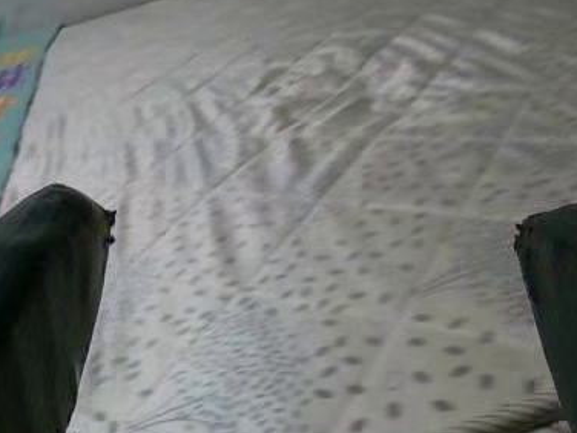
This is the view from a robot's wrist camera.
Estimate the camera's range to the spot at (560, 157).
1: 78.2 cm
2: 40.1 cm
Answer: 2
Estimate the camera's range to the spot at (11, 191).
1: 133.3 cm
2: 87.2 cm
3: 203.6 cm
4: 57.1 cm
Answer: 4
Estimate the camera's range to the spot at (358, 203).
1: 20.7 cm
2: 40.8 cm
Answer: 2
Estimate the camera's range to the spot at (218, 344).
1: 98.8 cm
2: 18.2 cm
3: 31.9 cm
4: 56.2 cm
Answer: 3
